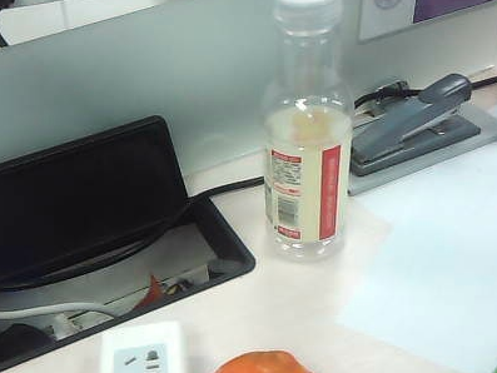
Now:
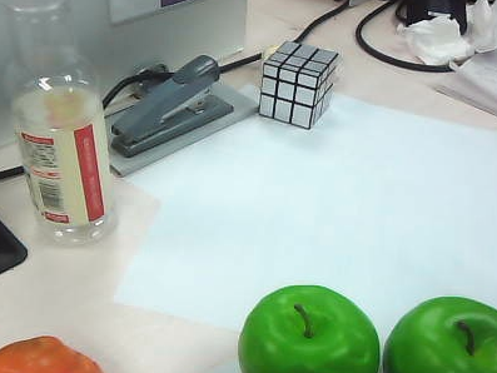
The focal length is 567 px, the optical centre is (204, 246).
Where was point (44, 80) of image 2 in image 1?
[301, 101]
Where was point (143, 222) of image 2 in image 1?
[372, 245]
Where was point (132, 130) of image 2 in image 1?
[368, 149]
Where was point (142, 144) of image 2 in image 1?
[376, 164]
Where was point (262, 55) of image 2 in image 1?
out of view
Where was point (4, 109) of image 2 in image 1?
[250, 124]
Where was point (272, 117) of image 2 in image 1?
out of view
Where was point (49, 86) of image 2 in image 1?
[305, 107]
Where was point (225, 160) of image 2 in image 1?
[468, 187]
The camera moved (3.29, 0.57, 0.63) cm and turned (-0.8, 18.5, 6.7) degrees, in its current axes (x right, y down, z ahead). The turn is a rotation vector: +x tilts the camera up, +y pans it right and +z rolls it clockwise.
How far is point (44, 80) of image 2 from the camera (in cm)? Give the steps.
In image 1: (301, 101)
Lens distortion: small
With the camera's turn undone = (301, 101) rotated by (0.8, -18.5, -6.7) degrees = (98, 93)
Parallax in x = 98 − 44 = 54 px
Pixels from centre = 98 − 204 = -106 px
Depth = (focal length × move right − pixels from centre × move ahead) ÷ parallax = (567 × 3.29 − (-106) × 0.63) ÷ 54 = (1865.43 − (-66.78)) ÷ 54 = 1932.21 ÷ 54 = 35.8 cm
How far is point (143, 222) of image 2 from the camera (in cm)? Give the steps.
In image 1: (372, 245)
Lens distortion: small
With the camera's turn undone = (372, 245) rotated by (0.8, -18.5, -6.7) degrees = (183, 229)
Parallax in x = 183 − 143 = 40 px
Pixels from centre = 183 − 204 = -21 px
Depth = (focal length × move right − pixels from centre × move ahead) ÷ parallax = (567 × 3.29 − (-21) × 0.63) ÷ 40 = (1865.43 − (-13.23)) ÷ 40 = 1878.66 ÷ 40 = 47.0 cm
